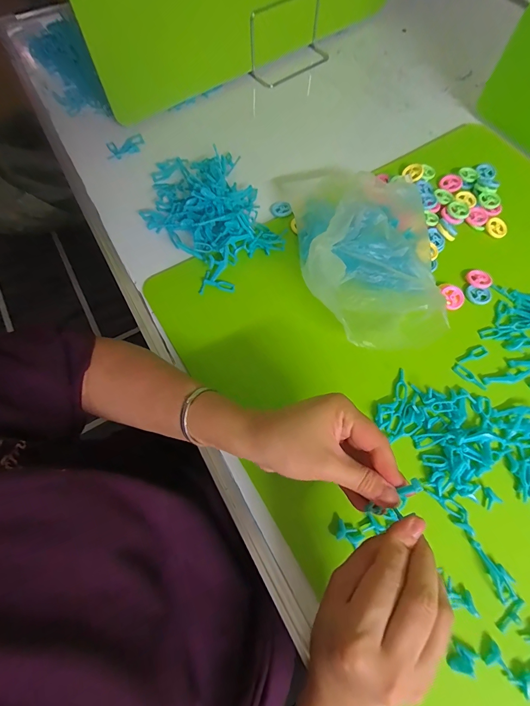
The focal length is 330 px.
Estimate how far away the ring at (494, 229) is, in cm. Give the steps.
Edges: (484, 228), (507, 228)
True span ≈ 3.0 cm
Span in the image = 507 − 484 = 23 px
Depth = focal length × true span ÷ span in the image = 330 × 3.0 ÷ 23 = 43.0 cm
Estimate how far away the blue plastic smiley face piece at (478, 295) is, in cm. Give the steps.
Edges: (465, 295), (491, 295)
True span ≈ 3.3 cm
Span in the image = 491 − 465 = 26 px
Depth = focal length × true span ÷ span in the image = 330 × 3.3 ÷ 26 = 41.9 cm
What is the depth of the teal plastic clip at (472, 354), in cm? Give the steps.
Edges: (458, 362), (485, 347)
True span ≈ 3.6 cm
Span in the image = √((485 − 458)² + (362 − 347)²) = 31 px
Depth = focal length × true span ÷ span in the image = 330 × 3.6 ÷ 31 = 38.3 cm
